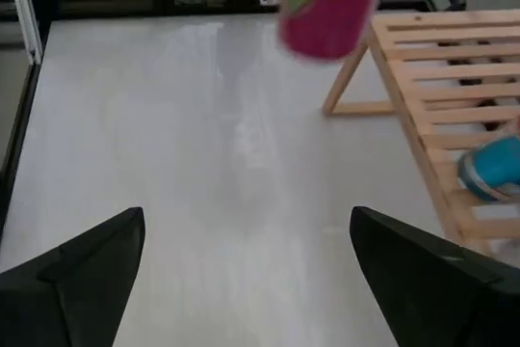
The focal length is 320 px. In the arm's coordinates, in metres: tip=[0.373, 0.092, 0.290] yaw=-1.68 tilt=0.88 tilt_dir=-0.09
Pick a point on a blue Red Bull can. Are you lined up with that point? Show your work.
Blue Red Bull can: at (493, 165)
Going straight down, the gripper lands at: (234, 315)
Gap right in the picture ≈ 0.189 m
Gap up in the picture ≈ 0.082 m
Picture right, in the arm's axes = (cos(yaw), sin(yaw)) = (cos(-1.68), sin(-1.68)) = (-0.109, -0.994)
Picture up, in the arm's axes = (-sin(yaw), cos(yaw)) = (0.994, -0.109)
Move = gap right × picture right + gap up × picture up = 0.189 × (-0.109, -0.994) + 0.082 × (0.994, -0.109) = (0.061, -0.197) m
New position = tip + move = (0.373, 0.092) + (0.061, -0.197) = (0.434, -0.105) m
Distance to move = √(0.061² + (-0.197)²) = 0.206 m
Lined up (within 0.02 m)? 0.206 ≥ 0.02, so no
